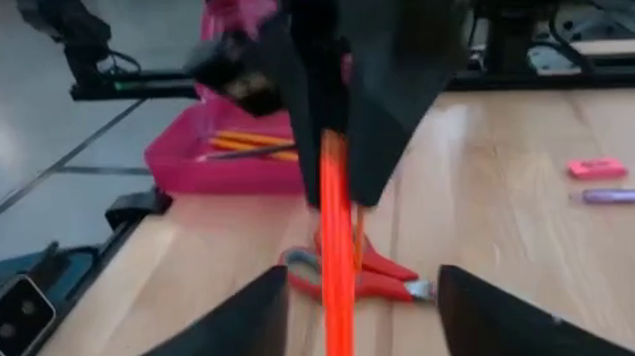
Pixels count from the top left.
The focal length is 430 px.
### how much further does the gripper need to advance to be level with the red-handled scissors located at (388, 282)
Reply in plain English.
15.7 cm.

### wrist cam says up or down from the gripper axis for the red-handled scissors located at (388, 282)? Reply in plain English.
Down, as the camera sees it.

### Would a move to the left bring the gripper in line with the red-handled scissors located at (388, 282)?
No.

